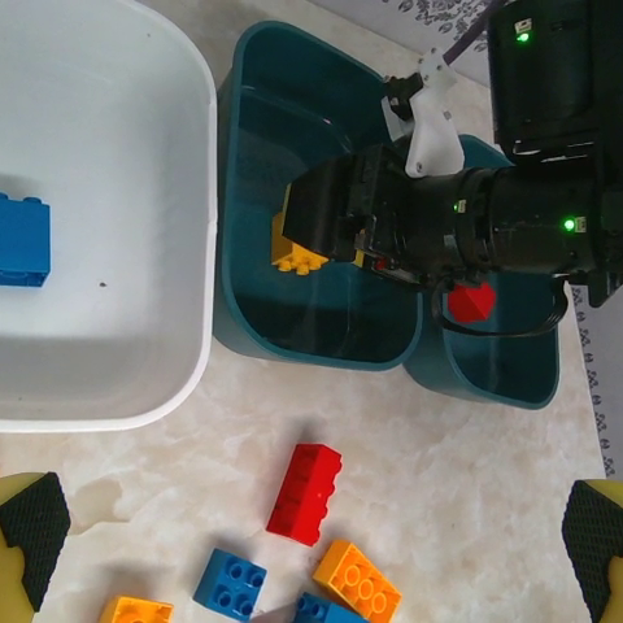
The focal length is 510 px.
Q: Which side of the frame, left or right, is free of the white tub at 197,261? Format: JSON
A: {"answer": "right"}
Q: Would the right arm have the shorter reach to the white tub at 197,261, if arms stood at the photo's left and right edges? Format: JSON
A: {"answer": "no"}
